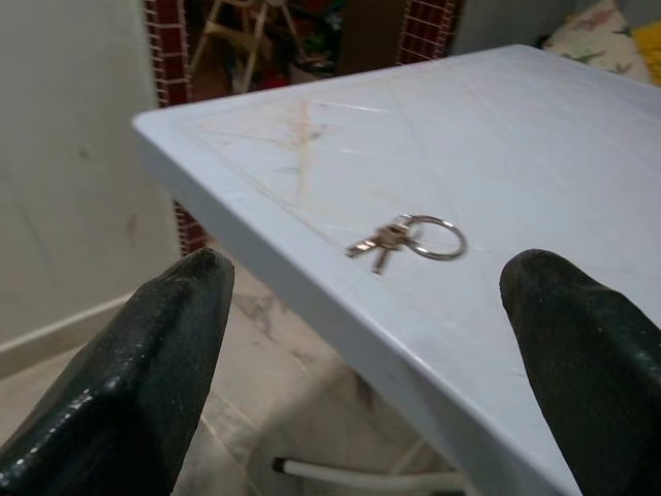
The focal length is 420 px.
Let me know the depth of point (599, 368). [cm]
6.6 cm.
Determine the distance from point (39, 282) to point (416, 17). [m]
1.271 m.
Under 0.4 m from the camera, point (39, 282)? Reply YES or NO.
NO.
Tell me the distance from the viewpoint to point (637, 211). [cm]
33.0 cm.
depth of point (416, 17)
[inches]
51.7 in.
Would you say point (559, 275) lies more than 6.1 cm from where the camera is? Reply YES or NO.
YES.
